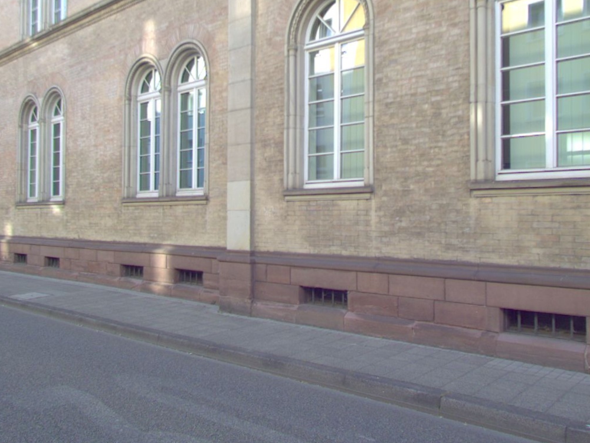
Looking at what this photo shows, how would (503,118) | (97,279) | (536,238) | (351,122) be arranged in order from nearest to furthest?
(536,238) → (503,118) → (351,122) → (97,279)

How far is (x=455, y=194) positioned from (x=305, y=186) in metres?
2.39

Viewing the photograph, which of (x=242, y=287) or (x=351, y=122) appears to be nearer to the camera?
(x=351, y=122)

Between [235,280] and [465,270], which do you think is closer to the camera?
[465,270]

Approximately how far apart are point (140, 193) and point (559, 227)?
329 inches

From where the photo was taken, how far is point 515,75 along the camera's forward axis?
684cm

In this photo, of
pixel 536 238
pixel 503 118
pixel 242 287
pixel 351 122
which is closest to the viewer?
pixel 536 238

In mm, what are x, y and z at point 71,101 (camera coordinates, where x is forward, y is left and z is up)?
(13496, 5190, 2715)

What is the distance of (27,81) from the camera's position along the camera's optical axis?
1517 cm

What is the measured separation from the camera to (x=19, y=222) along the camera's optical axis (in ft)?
50.6

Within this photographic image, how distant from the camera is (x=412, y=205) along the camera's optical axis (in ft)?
23.1

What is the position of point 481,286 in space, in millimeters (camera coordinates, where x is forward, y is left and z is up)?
(6380, -1991, -671)

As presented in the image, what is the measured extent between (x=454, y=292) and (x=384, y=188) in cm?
150

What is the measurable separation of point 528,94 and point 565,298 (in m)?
2.36

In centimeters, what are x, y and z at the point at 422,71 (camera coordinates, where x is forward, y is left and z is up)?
(691, -150, 172)

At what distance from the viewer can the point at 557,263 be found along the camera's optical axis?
19.3 feet

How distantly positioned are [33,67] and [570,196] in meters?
13.6

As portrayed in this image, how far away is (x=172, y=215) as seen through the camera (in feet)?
35.3

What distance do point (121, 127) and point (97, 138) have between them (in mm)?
1088

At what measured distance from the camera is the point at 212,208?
9.97 meters

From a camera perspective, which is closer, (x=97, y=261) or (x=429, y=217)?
(x=429, y=217)

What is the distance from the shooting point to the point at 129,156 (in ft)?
39.1

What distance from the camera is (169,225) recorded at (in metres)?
10.8
